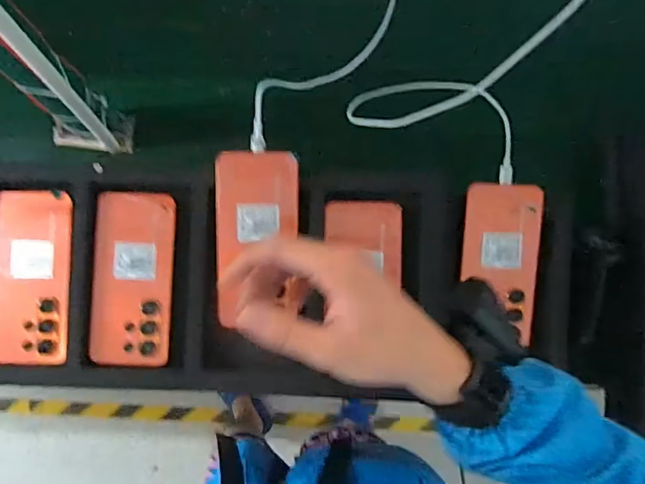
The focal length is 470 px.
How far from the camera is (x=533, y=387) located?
318 mm

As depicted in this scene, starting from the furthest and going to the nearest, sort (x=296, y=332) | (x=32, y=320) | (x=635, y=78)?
(x=635, y=78) → (x=32, y=320) → (x=296, y=332)

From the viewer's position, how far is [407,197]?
0.495 m

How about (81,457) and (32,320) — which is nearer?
(32,320)

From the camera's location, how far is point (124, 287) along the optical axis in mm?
464

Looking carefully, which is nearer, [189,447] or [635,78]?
[635,78]

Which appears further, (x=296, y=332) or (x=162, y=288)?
(x=162, y=288)

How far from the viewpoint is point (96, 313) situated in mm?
463

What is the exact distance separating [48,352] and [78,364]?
0.099ft

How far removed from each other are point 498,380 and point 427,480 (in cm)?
35.8

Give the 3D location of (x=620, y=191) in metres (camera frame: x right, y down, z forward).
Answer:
(0.441, -0.071, 0.741)

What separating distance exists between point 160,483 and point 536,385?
1.337 m

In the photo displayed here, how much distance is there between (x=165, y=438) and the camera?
136.1 centimetres

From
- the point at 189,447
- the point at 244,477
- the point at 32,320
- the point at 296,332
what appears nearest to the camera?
the point at 296,332

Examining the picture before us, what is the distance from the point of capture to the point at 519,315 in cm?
50.4

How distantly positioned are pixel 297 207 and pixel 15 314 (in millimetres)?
305

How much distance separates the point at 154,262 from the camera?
47.3 centimetres

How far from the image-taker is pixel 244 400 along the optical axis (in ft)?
4.281

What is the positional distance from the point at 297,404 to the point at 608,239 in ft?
3.166

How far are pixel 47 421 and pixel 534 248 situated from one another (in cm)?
148.9

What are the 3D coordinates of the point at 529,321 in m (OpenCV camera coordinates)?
(0.215, 0.085, 0.505)

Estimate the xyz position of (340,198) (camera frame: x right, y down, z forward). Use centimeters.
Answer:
(1.8, -4.4, 49.5)

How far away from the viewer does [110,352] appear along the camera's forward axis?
17.99 inches
